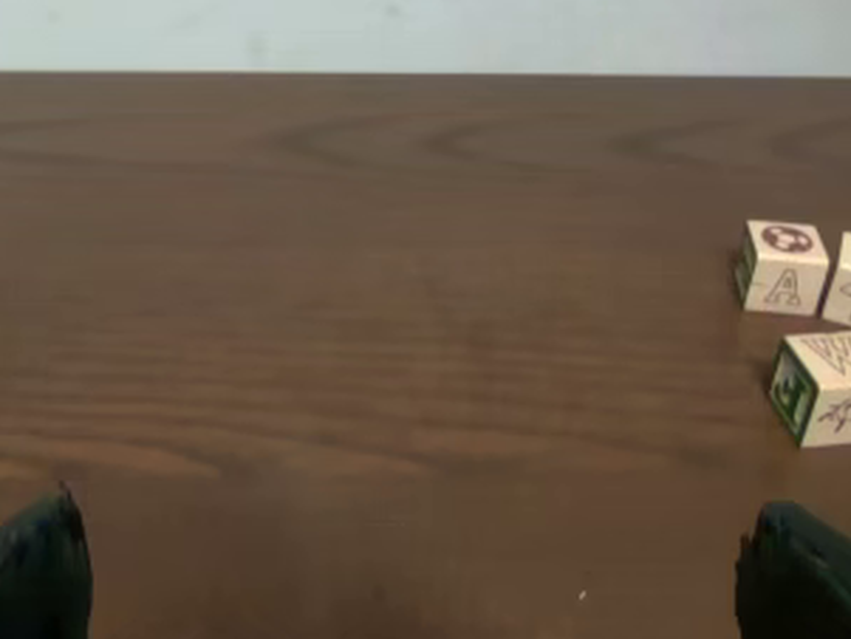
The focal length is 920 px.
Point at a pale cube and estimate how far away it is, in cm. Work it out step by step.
Position in the image: (835, 388)
Edges: (830, 335), (837, 443)
Size in pixels = sqrt((837 - 830)**2 + (443 - 335)**2) = 108 px
Actual size ~ 3.8 cm
Distance = focal length * actual size / size in pixels = 920 * 3.8 / 108 = 32.4 cm
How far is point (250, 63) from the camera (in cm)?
59.5
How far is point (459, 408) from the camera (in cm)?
34.3
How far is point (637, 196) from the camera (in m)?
0.478
